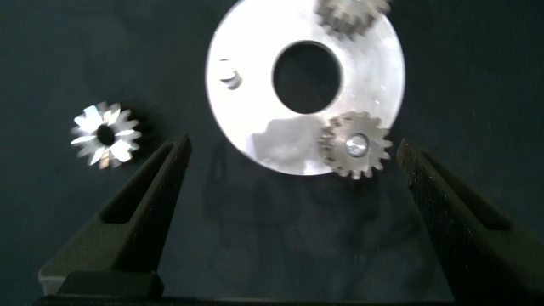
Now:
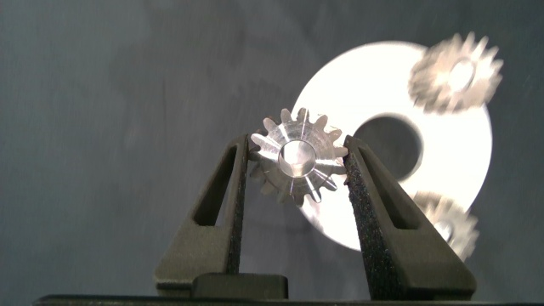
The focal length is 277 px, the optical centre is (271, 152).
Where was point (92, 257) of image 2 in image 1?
[31, 217]
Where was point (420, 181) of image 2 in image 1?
[343, 104]
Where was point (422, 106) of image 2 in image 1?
[334, 29]
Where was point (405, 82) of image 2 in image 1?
[315, 7]
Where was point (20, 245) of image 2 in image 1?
out of view
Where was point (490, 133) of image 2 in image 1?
[406, 52]
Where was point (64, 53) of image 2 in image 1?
out of view
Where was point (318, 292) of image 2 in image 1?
[260, 226]
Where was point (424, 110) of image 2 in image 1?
[337, 32]
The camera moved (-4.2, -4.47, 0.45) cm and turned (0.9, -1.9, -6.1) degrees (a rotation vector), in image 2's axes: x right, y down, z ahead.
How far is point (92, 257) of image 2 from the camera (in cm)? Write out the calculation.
In image 1: (31, 217)
Lens distortion: small
With the camera's turn undone = (31, 217) rotated by (-0.9, 1.9, 6.1) degrees = (40, 195)
Parallax in y = 195 - 257 = -62 px
Pixels from centre = 195 - 152 = 43 px
Depth = (focal length * move down - pixels from centre * move ahead) / parallax = (277 * (-4.47) - 43 * 0.45) / (-62) = (-1238.19 - 19.35) / (-62) = -1257.54 / (-62) = 20.3 cm
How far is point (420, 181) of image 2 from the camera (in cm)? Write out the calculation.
In image 1: (343, 104)
Lens distortion: small
With the camera's turn undone = (343, 104) rotated by (-0.9, 1.9, 6.1) degrees = (357, 116)
Parallax in y = 116 - 181 = -65 px
Pixels from centre = 116 - 152 = -36 px
Depth = (focal length * move down - pixels from centre * move ahead) / parallax = (277 * (-4.47) - (-36) * 0.45) / (-65) = (-1238.19 - (-16.2)) / (-65) = -1221.99 / (-65) = 18.8 cm
